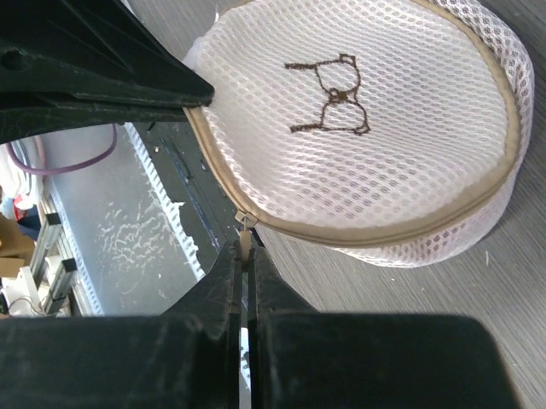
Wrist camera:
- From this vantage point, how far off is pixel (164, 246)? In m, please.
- It's about 0.514 m away.
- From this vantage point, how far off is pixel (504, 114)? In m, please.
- It's about 0.178 m away.
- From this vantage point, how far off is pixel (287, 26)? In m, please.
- It's about 0.190 m away.
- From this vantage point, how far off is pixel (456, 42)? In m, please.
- It's about 0.195 m away.
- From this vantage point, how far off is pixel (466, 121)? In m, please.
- It's about 0.176 m away.
